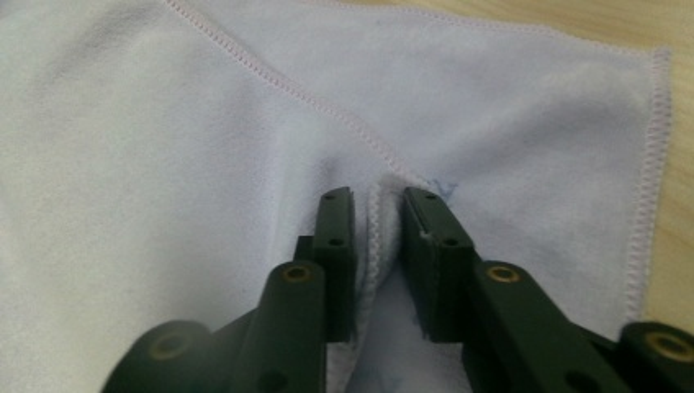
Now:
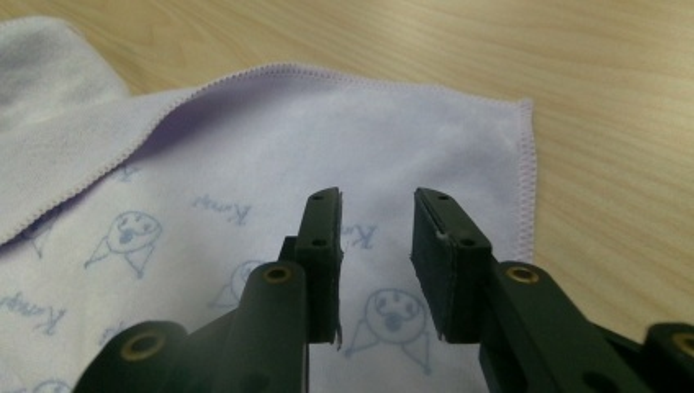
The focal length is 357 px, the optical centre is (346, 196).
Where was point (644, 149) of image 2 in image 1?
out of view
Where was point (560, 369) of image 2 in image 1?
on the gripper
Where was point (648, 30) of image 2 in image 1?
out of view
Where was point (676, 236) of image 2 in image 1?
out of view
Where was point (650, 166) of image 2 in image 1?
out of view
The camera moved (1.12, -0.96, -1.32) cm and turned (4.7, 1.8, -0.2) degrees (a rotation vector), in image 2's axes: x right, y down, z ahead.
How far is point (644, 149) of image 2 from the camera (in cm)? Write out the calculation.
Same point in image 1: out of view, so can't triangulate
Depth ≈ 14.0 cm
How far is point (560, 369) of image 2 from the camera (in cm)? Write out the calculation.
Same point in image 1: it moves with the camera, so can't triangulate
Depth ≈ 4.8 cm
